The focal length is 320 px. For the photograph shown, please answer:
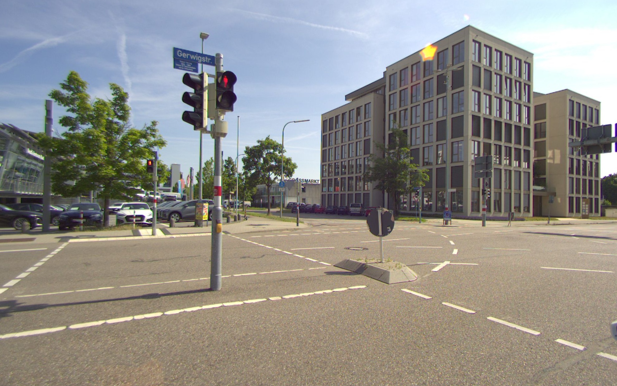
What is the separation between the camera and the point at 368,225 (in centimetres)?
694

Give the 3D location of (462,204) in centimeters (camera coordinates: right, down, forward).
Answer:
(2207, 163, 4613)

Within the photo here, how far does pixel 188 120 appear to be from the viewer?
4901mm

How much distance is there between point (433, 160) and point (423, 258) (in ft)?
152

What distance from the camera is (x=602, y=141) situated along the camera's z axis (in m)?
21.3

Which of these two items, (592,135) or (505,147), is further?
(505,147)

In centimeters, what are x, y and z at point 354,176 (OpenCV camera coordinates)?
(972, -348, 6887)

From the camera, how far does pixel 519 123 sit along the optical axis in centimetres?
5300

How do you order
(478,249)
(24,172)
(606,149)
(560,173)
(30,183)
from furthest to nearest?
(560,173) > (24,172) > (30,183) > (606,149) > (478,249)

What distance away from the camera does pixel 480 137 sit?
47584 mm

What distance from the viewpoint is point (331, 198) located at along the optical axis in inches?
2997

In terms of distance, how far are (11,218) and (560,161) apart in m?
76.5

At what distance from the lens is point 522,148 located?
53.6m

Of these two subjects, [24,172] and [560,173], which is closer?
[24,172]

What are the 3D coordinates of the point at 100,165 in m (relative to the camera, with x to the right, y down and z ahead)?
(-9.24, -1.18, 14.49)

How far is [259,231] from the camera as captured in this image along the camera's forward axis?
15570 mm

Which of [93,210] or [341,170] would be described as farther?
[341,170]

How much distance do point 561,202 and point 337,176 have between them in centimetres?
4315

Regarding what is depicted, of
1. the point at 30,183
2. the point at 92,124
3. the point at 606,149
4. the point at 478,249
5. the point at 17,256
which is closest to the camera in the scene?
the point at 17,256

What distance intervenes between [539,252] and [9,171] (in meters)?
39.5

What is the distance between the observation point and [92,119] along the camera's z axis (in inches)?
557

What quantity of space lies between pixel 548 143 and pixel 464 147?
2904cm

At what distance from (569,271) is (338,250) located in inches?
207
